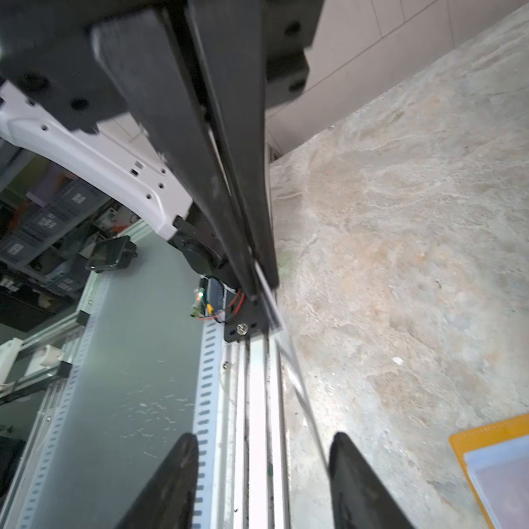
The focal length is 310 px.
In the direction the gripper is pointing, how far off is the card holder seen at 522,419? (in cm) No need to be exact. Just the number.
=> 9
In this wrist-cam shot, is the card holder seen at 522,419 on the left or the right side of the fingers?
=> right
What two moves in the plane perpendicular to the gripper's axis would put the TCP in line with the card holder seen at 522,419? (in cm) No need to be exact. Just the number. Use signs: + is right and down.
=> 20, 10
